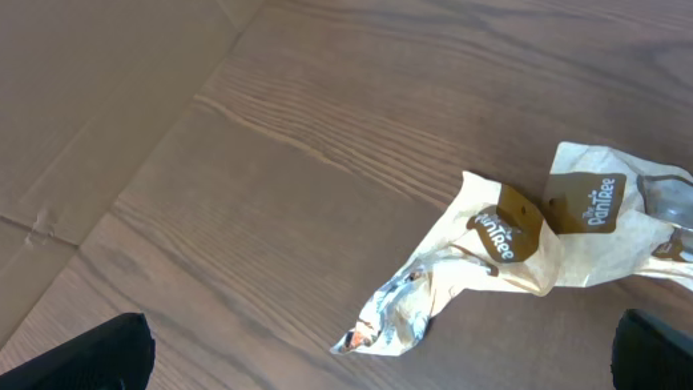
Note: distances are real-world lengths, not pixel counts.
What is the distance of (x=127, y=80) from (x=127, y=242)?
206mm

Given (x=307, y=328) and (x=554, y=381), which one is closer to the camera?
(x=554, y=381)

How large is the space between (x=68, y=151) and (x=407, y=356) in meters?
0.456

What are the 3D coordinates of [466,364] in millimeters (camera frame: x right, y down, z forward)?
(105, 148, 377)

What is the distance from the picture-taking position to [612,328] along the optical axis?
0.352m

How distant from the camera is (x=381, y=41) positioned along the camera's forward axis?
56.3cm

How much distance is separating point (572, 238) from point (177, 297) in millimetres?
415

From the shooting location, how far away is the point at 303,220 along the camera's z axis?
0.489 metres

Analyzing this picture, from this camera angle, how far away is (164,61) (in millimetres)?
577

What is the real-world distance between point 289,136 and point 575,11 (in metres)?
0.370

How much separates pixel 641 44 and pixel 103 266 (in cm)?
68.1

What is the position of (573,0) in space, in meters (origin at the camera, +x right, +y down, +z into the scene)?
(0.269, -0.230, 0.497)

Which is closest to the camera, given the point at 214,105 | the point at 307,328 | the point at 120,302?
the point at 307,328

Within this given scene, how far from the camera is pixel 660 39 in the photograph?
1.457ft

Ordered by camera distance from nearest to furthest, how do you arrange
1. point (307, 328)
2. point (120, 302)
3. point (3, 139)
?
point (307, 328) < point (3, 139) < point (120, 302)

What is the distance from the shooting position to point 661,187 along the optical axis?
1.223ft

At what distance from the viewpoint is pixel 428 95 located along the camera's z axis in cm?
50.6

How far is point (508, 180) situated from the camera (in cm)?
43.4

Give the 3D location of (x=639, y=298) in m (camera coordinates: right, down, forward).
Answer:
(0.246, 0.087, 0.356)

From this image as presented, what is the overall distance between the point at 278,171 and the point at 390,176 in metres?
0.141

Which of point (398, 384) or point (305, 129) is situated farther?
point (305, 129)

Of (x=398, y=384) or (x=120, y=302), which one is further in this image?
(x=120, y=302)

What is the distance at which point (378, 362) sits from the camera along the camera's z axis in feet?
1.316
